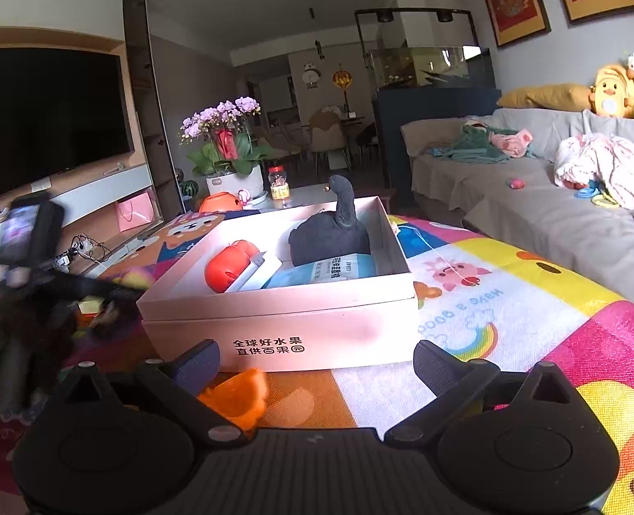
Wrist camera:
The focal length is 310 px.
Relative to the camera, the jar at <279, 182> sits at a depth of 51.6 inches.
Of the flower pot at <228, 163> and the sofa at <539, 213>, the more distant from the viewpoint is the flower pot.
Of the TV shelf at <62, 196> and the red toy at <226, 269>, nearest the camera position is the red toy.
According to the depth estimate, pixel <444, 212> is 52.5 inches from the camera.
